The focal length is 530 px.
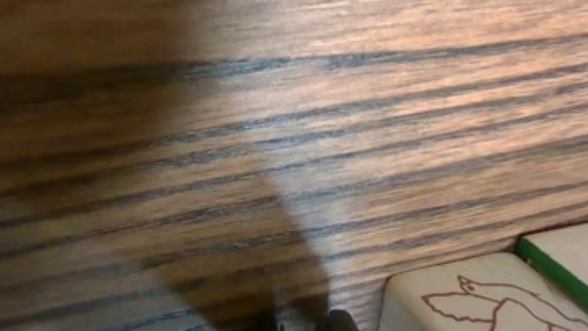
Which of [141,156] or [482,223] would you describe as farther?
[482,223]

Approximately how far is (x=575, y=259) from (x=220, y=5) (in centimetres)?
8.1

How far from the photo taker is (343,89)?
0.08m

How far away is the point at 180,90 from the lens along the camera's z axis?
72 millimetres

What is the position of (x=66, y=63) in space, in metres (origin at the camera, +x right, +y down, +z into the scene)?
(-0.028, -0.013, 0.065)

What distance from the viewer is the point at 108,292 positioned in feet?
0.27

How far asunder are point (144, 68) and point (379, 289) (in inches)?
2.38

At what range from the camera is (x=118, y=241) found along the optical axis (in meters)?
0.08

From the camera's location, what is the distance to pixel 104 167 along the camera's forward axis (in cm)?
7.3

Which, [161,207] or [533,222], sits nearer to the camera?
[161,207]

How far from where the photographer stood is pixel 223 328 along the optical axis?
9.3 centimetres

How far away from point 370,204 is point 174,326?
0.04m

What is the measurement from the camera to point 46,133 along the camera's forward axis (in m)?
0.07

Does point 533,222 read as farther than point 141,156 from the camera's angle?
Yes

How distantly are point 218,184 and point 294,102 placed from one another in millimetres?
17

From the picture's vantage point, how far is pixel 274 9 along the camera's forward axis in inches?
2.80

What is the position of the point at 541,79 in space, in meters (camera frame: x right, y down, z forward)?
(0.043, -0.015, 0.092)

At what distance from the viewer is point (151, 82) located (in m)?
0.07

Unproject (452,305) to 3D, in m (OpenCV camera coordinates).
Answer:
(0.028, 0.024, 0.094)
